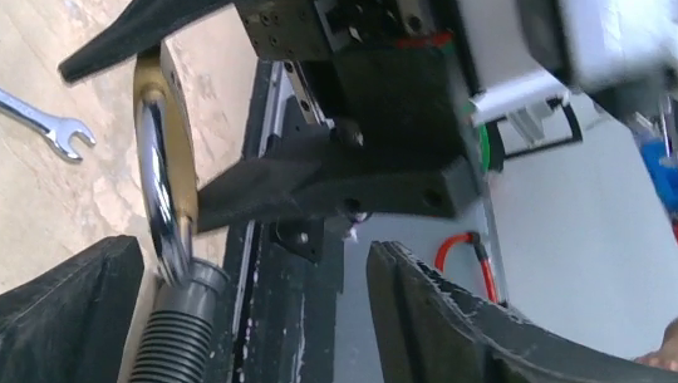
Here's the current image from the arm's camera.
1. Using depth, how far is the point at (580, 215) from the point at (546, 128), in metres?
About 0.966 metres apart.
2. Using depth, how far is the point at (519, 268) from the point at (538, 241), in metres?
About 0.169 metres apart.
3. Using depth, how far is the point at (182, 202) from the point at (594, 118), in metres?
About 3.259 metres apart.
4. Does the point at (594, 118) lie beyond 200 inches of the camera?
No.
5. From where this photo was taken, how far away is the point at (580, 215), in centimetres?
I'd estimate 287.2 centimetres.
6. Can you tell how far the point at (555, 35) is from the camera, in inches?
I'd say 5.4 inches.
